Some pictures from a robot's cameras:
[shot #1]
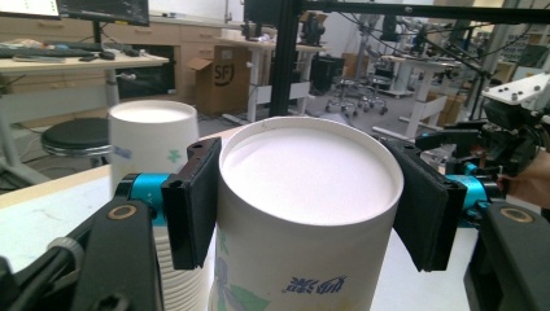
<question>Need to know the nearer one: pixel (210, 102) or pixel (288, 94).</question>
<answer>pixel (288, 94)</answer>
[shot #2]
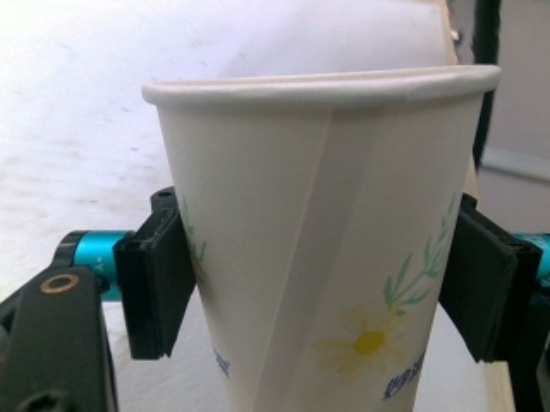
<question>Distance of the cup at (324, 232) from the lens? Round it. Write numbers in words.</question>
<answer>six centimetres</answer>
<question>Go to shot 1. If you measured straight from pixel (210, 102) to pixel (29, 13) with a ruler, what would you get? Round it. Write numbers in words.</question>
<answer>one hundred forty-four centimetres</answer>
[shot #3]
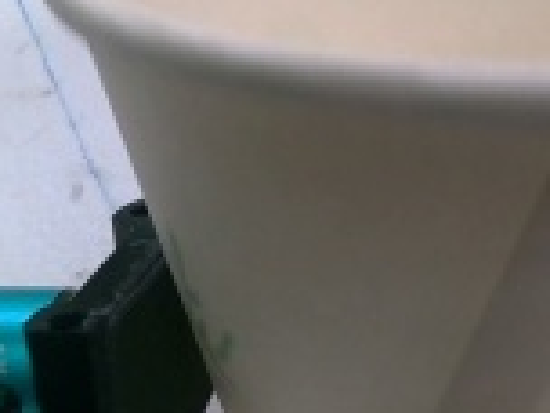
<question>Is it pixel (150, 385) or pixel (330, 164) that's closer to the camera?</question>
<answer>pixel (330, 164)</answer>
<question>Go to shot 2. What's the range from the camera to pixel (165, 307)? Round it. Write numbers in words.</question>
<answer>eight centimetres</answer>
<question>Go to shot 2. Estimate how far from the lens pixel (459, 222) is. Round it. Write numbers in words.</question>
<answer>nine centimetres</answer>
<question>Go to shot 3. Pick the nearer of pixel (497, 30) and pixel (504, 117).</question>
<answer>pixel (504, 117)</answer>
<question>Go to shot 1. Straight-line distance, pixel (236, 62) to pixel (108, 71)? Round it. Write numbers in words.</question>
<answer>one hundred nineteen centimetres</answer>
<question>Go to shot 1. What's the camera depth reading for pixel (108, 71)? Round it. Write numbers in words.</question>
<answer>one hundred seventy centimetres</answer>
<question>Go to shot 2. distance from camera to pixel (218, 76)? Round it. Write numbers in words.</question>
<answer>twenty-nine centimetres</answer>
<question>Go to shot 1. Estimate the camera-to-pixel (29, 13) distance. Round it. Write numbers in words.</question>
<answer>one hundred twenty-eight centimetres</answer>
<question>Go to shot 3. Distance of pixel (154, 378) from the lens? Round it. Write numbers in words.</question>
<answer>eight centimetres</answer>
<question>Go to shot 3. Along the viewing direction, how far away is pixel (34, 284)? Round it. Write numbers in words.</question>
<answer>sixteen centimetres</answer>
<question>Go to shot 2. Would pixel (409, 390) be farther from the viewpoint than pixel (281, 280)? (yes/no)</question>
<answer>yes</answer>
